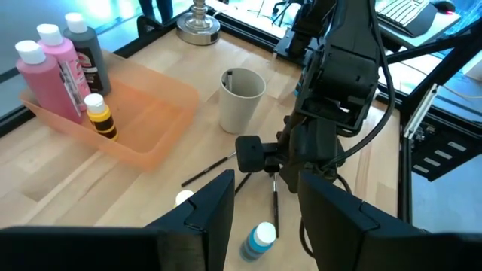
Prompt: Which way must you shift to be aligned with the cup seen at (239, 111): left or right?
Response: left

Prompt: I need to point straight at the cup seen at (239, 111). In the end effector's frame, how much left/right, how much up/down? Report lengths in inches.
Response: 0.7 left, 2.2 down

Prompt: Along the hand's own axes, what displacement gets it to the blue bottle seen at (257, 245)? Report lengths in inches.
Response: 0.3 right, 7.3 down, 6.1 forward

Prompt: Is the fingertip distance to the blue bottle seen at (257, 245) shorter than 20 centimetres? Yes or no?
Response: No.

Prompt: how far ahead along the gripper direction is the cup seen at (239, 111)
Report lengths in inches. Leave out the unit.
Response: 14.0

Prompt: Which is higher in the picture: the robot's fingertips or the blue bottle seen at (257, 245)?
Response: The robot's fingertips.

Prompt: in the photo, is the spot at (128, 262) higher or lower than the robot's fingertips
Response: Lower.

